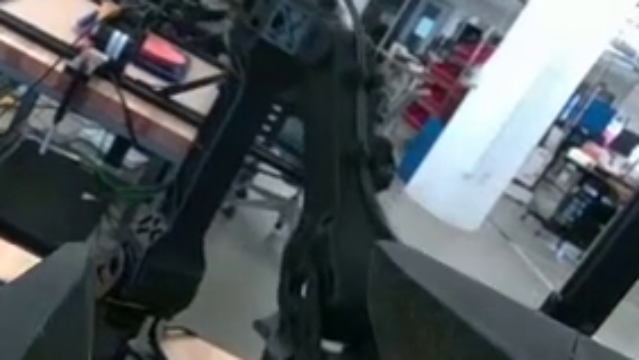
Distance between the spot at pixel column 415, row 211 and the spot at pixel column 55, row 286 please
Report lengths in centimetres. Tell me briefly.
About 527.1 centimeters.

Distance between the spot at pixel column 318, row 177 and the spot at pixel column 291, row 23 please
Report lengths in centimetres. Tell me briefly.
About 12.7 centimeters.

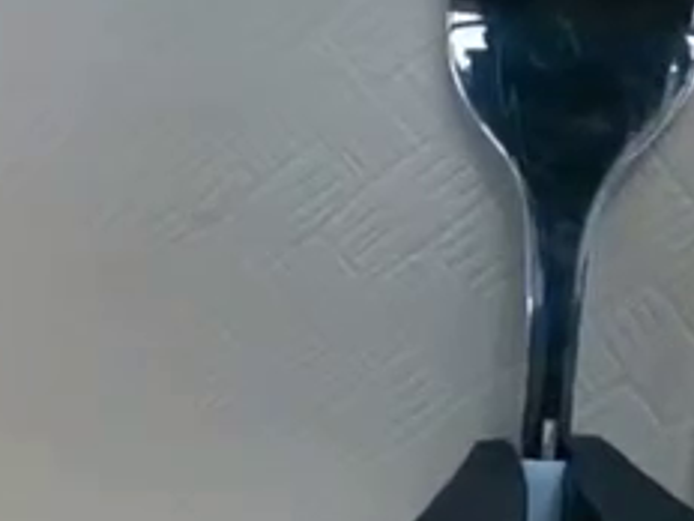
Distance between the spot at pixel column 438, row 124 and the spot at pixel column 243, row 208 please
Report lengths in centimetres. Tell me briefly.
About 2.2 centimeters.

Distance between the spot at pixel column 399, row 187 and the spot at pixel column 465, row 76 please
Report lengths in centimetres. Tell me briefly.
About 1.3 centimeters.

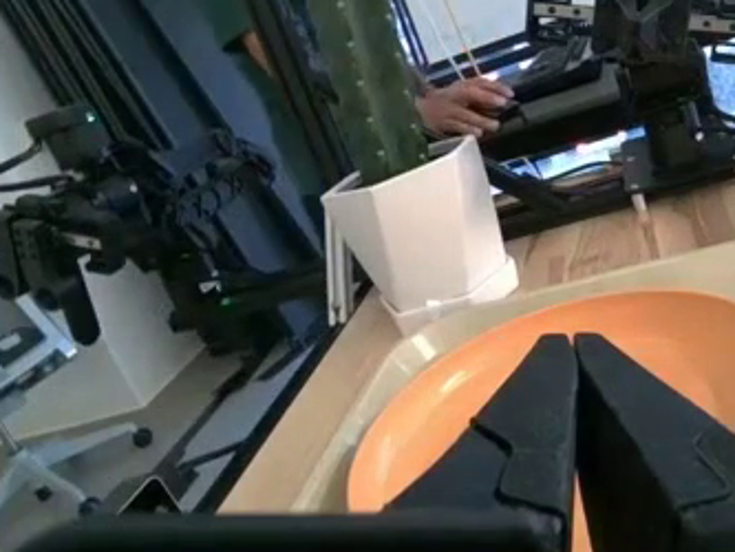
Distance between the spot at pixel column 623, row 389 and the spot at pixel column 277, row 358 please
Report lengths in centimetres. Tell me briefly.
About 324.4 centimeters.

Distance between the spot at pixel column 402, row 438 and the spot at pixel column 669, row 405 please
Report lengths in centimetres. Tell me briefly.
About 38.1 centimeters.

